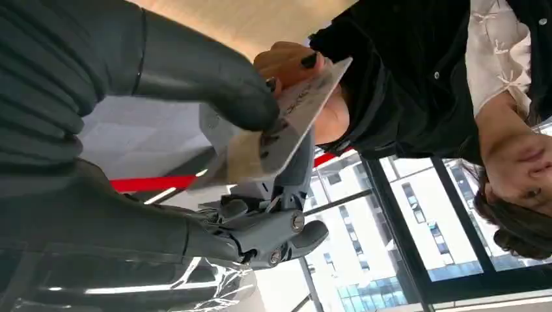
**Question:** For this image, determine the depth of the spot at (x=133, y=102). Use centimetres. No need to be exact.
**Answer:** About 199 centimetres.

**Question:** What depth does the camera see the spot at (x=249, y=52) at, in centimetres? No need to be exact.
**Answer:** About 58 centimetres.

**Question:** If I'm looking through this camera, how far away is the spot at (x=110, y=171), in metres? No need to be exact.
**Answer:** About 3.08 metres.

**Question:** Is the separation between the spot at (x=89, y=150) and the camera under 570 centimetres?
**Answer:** Yes.

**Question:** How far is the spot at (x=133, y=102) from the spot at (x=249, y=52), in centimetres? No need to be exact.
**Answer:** About 172 centimetres.

